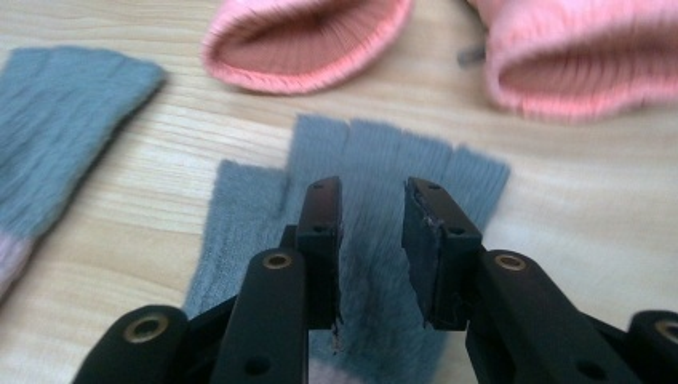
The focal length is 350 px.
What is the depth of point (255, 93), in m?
0.18
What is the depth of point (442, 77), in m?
0.18
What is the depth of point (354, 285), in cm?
11.4
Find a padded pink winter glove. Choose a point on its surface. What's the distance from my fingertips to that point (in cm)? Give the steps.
Where the fingertips would meet: at (365, 212), depth ≈ 11.2 cm
Padded pink winter glove: at (288, 45), depth ≈ 16.1 cm
Ahead = object depth − fingertip depth = 16.1 − 11.2 = 4.9 cm
Right of the fingertips ≈ -3.2 cm
Down from the fingertips ≈ -7.4 cm
Distance = √(ahead² + right² + down²) = √(4.9² + (-3.2)² + (-7.4)²) = 9.4 cm
